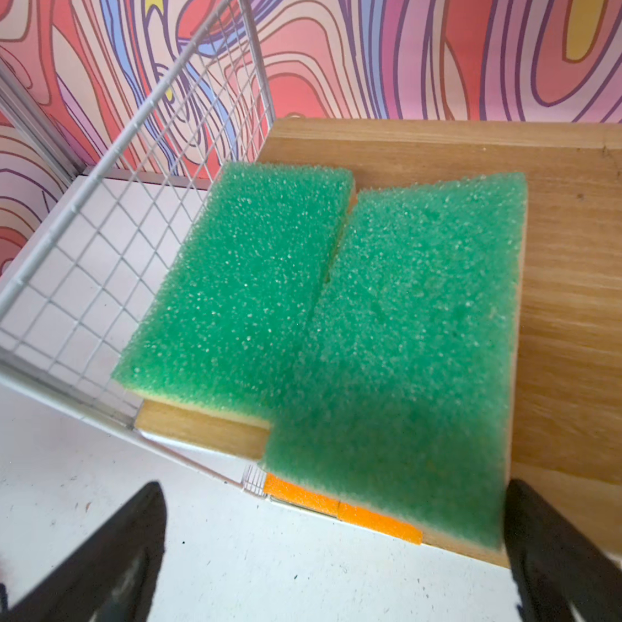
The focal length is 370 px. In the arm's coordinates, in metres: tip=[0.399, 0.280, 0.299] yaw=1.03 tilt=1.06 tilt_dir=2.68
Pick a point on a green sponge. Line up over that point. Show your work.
Green sponge: at (214, 344)
Spot straight below the gripper: (331, 508)
Gap right in the picture ≈ -0.044 m
Gap up in the picture ≈ 0.052 m
Picture right, in the arm's axes = (cos(yaw), sin(yaw)) = (cos(1.03), sin(1.03)) = (0.515, 0.857)
Picture up, in the arm's axes = (-sin(yaw), cos(yaw)) = (-0.857, 0.515)
Move = gap right * picture right + gap up * picture up = -0.044 * (0.515, 0.857) + 0.052 * (-0.857, 0.515) = (-0.067, -0.011) m
Target = tip + move = (0.399, 0.280) + (-0.067, -0.011) = (0.332, 0.269) m
Length of the move = sqrt((-0.067)^2 + (-0.011)^2) = 0.068 m
Lined up to begin with (within 0.02 m)? 0.068 >= 0.02, so no
